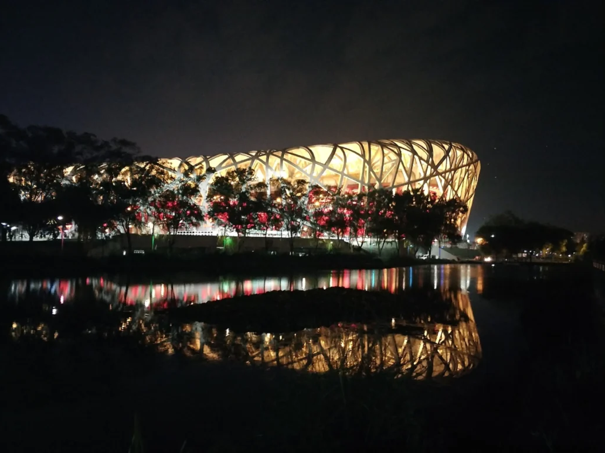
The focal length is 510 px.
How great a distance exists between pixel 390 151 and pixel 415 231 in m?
25.8

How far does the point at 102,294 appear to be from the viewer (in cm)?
1698

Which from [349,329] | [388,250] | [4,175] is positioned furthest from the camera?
[388,250]

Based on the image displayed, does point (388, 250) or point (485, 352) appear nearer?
point (485, 352)

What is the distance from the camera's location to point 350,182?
70.8 m

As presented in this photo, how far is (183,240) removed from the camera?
4935 centimetres

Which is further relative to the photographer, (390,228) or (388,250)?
(388,250)

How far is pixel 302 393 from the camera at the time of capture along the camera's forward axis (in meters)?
4.83

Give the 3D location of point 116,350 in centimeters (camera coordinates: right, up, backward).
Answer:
(-313, -209, -856)

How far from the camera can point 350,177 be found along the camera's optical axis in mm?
68452

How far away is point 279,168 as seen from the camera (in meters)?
68.4

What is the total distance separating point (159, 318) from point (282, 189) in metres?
33.0

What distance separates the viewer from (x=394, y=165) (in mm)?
70592

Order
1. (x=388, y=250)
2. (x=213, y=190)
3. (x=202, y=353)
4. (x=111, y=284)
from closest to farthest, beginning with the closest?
(x=202, y=353), (x=111, y=284), (x=213, y=190), (x=388, y=250)

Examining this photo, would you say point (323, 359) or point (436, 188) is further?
point (436, 188)

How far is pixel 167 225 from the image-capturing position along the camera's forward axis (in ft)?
125

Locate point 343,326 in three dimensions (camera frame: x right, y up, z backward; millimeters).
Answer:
(894, -2175, -11010)

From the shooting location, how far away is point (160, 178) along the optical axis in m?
35.7

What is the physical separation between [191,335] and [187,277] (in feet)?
55.3

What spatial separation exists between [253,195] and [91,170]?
14224 millimetres

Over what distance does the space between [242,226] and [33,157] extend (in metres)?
16.8

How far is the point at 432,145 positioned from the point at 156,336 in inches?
2849

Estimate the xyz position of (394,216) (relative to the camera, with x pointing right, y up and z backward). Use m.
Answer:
(8.79, 0.93, -48.77)
